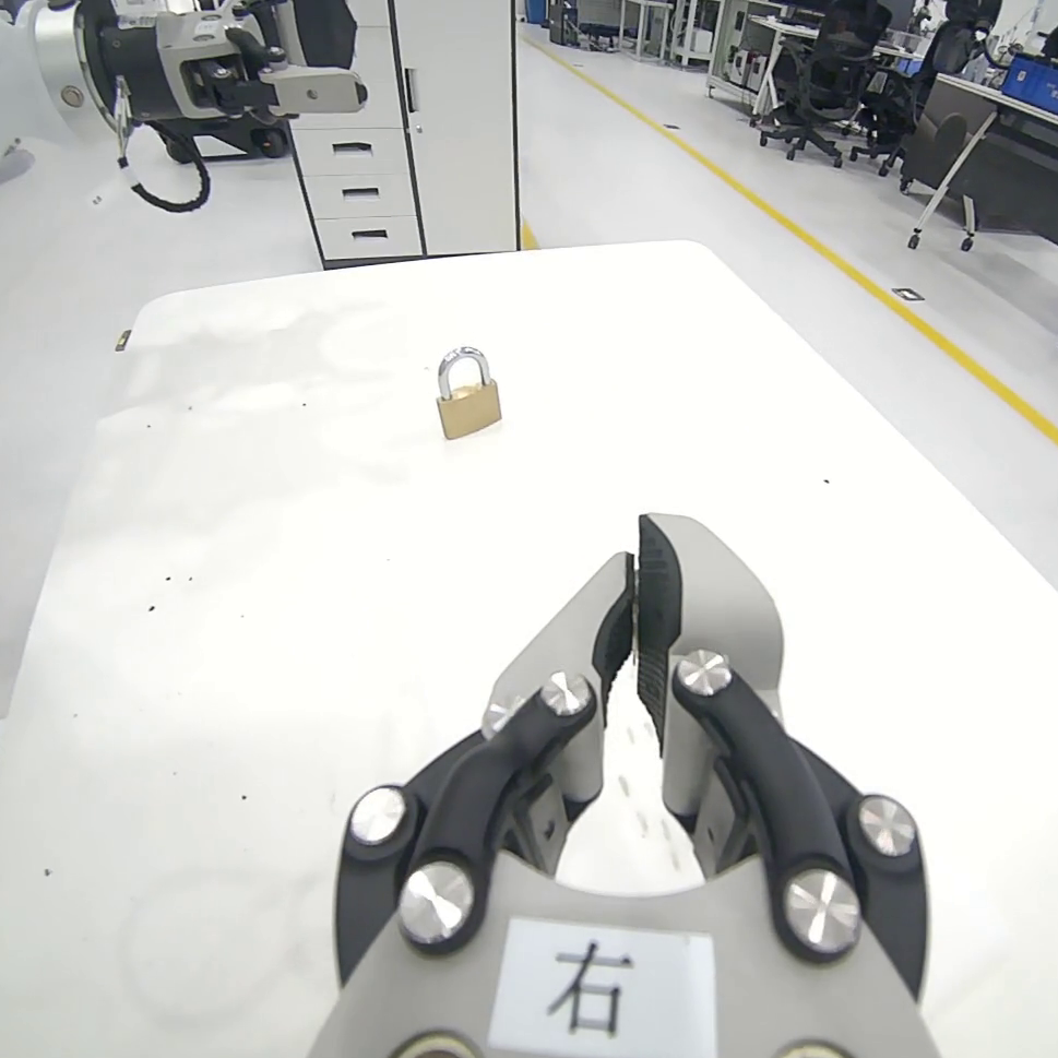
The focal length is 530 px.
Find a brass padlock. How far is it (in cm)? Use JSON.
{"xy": [464, 409], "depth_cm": 36.7}
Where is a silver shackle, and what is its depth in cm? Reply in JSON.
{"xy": [459, 354], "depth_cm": 35.8}
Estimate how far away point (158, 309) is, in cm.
48.3
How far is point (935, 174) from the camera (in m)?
2.990
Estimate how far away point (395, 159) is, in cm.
156.3
